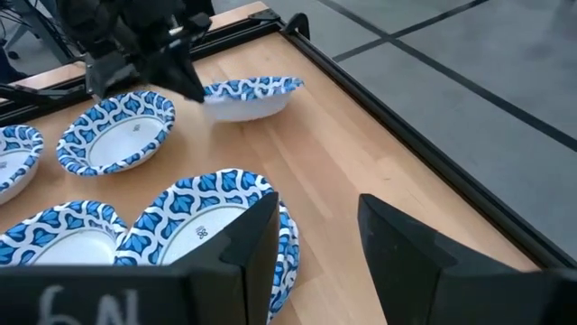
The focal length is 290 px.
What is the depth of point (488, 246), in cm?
31.4
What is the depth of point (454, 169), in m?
0.37
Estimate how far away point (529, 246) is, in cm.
30.2
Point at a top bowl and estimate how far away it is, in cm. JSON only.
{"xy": [114, 136], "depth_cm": 51.0}
